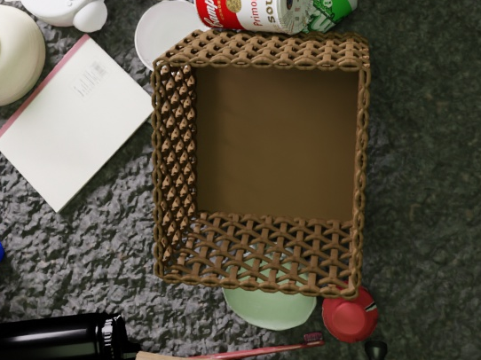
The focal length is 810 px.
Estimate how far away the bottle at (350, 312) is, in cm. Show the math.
Edge pixels: (325, 326), (377, 308)
True size ≈ 6.4 cm
Apparent size = √((377 − 325)² + (326 − 308)²) = 55 px
Depth = focal length × true size / apparent size = 810 × 6.4 / 55 = 94.3 cm
